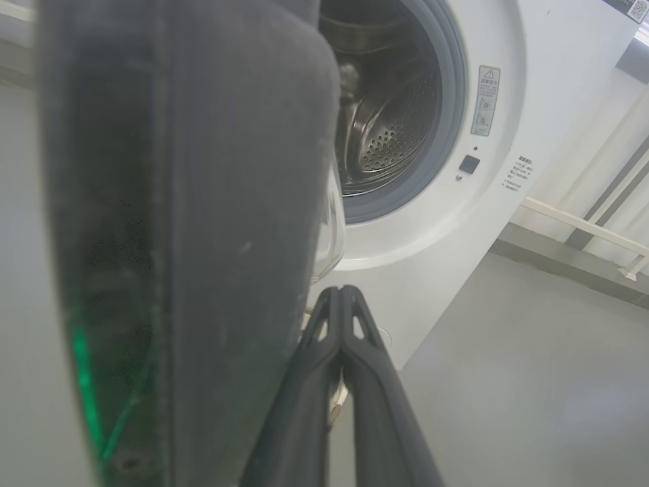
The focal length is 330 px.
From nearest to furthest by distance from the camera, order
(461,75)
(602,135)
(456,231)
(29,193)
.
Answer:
1. (461,75)
2. (456,231)
3. (29,193)
4. (602,135)

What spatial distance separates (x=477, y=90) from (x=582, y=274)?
132.8 centimetres

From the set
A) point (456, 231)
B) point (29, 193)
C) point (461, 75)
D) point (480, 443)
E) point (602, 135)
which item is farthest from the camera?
point (602, 135)

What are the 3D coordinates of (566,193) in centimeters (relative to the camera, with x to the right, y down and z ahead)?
(97.0, -19.8, 125.9)

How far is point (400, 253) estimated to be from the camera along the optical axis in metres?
0.50

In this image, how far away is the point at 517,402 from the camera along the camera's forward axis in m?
0.71

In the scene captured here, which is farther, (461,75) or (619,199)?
(619,199)

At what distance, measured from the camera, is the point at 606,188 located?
1.25m

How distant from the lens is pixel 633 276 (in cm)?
132.9

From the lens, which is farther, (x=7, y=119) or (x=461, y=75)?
(x=7, y=119)

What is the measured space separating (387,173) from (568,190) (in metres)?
1.19

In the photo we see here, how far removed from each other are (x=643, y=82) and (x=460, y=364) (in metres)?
1.17

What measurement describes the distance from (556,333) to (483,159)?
84.3 centimetres

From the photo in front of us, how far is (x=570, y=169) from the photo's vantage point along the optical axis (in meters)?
1.23

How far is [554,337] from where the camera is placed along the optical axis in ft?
3.14

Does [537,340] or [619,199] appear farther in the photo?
[619,199]

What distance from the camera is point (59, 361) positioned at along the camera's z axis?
0.51m

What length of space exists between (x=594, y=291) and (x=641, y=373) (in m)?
0.43

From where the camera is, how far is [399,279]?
52.6cm

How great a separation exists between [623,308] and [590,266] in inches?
7.81

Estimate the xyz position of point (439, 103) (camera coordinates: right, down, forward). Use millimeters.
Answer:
(141, -170, 395)

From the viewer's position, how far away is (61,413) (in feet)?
1.52

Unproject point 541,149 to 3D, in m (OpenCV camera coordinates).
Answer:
(0.270, -0.117, 0.393)
